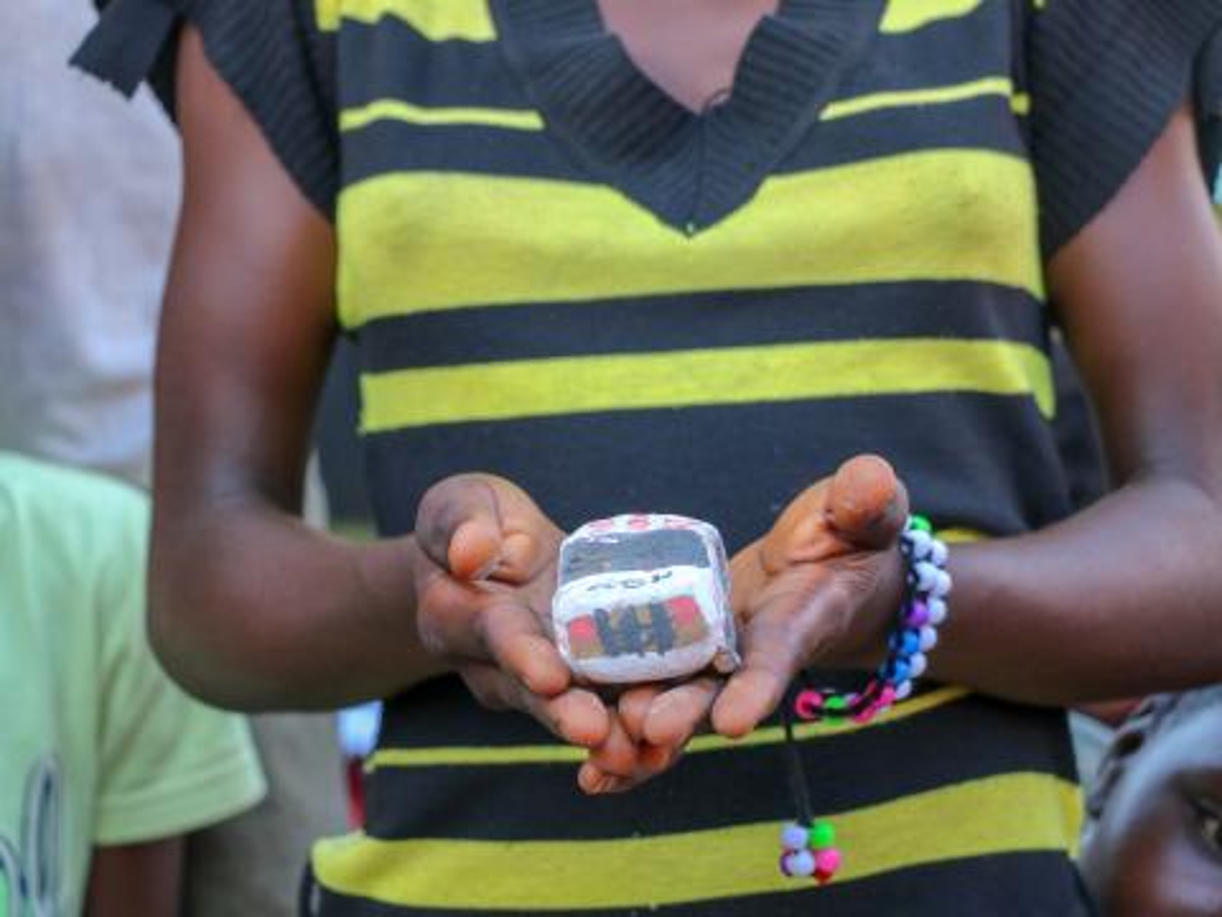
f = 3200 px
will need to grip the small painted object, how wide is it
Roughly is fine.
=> 6 centimetres.
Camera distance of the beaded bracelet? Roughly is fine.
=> 130 centimetres.
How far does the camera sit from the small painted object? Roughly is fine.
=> 116 centimetres.
